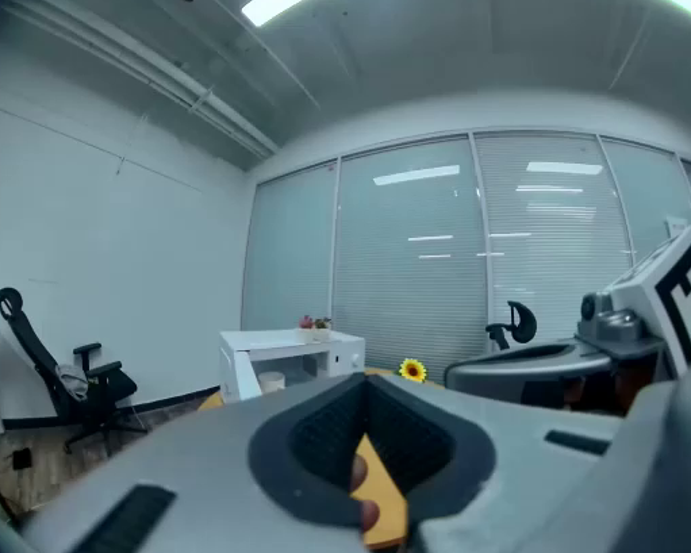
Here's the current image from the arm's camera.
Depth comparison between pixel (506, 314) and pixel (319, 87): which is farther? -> pixel (319, 87)
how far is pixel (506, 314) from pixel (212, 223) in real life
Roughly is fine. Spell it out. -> two hundred sixty-five centimetres
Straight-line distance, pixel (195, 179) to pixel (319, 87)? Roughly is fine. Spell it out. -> one hundred seventy centimetres
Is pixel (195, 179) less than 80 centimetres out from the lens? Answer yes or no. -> no
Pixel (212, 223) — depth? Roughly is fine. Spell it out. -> one hundred ninety-five centimetres
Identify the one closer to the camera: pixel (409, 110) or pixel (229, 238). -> pixel (409, 110)
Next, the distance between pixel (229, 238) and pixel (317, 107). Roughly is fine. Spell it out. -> one hundred seventy-four centimetres
